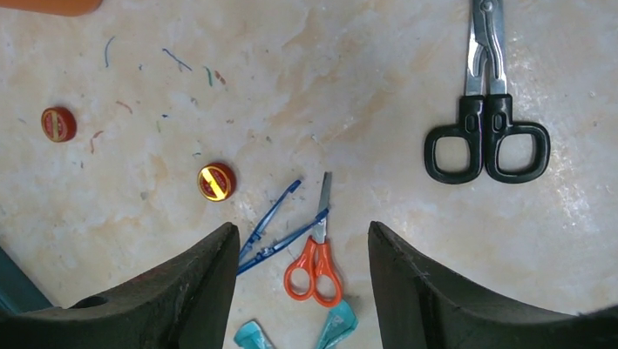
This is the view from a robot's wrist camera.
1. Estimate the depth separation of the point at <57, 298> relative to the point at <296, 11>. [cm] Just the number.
12.2
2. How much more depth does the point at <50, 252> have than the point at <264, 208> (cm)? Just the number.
7.1
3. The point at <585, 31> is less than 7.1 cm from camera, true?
No
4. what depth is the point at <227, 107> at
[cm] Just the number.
24.1
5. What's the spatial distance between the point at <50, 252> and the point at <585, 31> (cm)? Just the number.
40.7
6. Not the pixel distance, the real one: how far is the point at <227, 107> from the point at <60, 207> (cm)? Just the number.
17.8
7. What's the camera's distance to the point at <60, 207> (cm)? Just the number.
30.6
